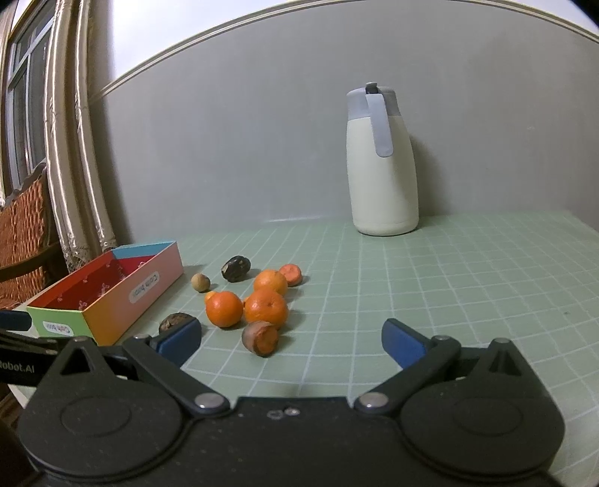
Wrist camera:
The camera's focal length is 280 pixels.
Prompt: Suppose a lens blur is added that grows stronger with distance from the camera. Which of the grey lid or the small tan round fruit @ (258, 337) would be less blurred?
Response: the small tan round fruit

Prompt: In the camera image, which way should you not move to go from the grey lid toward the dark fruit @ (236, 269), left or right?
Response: right

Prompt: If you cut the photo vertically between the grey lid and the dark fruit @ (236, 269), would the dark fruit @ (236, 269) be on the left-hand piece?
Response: yes

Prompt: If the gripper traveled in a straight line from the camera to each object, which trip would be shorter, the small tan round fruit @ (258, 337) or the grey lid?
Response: the small tan round fruit

